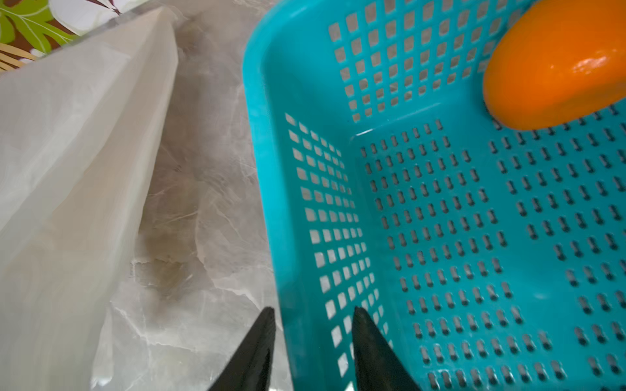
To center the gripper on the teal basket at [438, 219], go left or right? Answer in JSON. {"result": "right"}
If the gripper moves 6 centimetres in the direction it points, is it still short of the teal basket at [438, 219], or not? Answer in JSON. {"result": true}
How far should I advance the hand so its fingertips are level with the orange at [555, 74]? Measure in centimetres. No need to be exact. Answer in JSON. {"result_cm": 7}
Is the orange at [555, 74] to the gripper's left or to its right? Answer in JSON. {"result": "right"}
